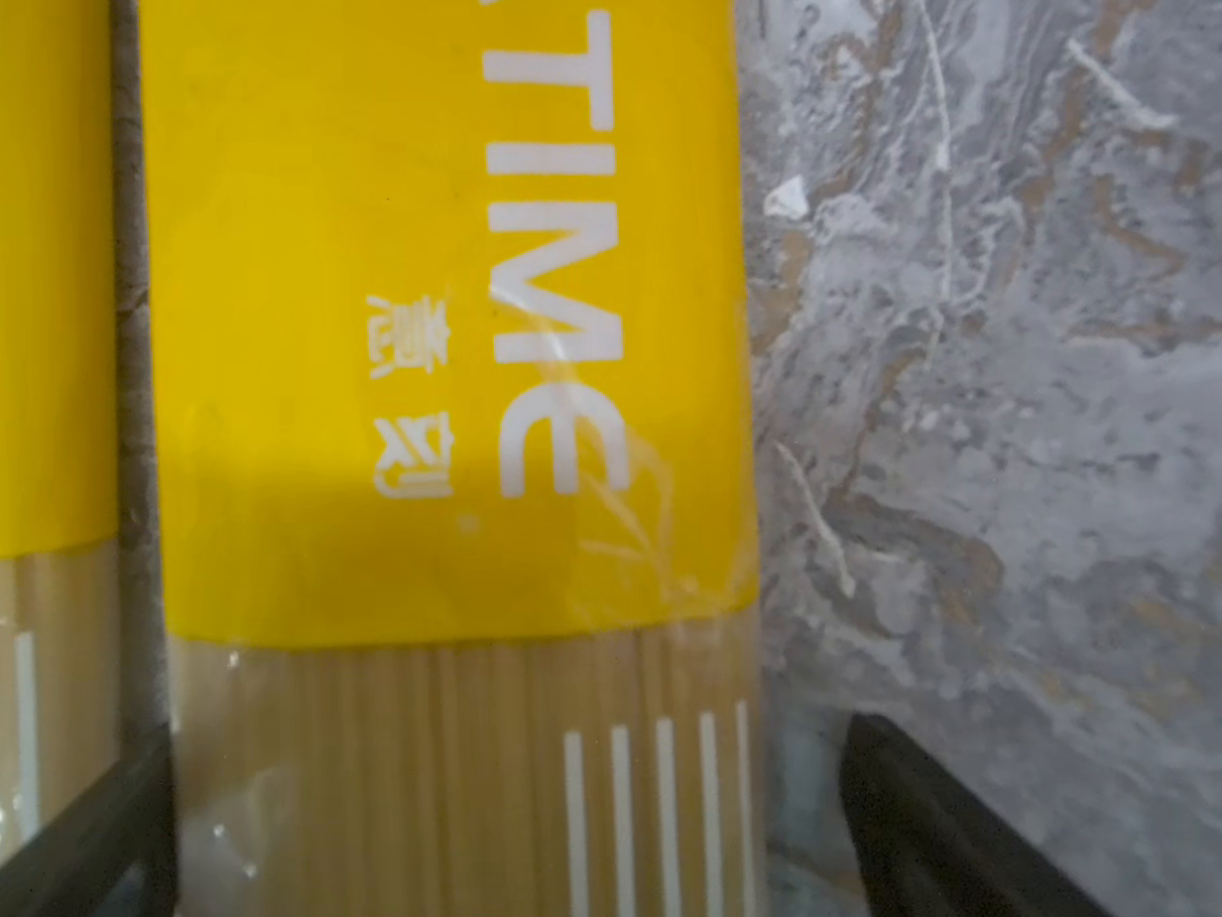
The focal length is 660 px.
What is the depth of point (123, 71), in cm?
11.2
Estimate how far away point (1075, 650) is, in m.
0.092
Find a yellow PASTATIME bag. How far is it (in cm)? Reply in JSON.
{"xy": [442, 100], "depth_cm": 7.7}
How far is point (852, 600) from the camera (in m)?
0.097
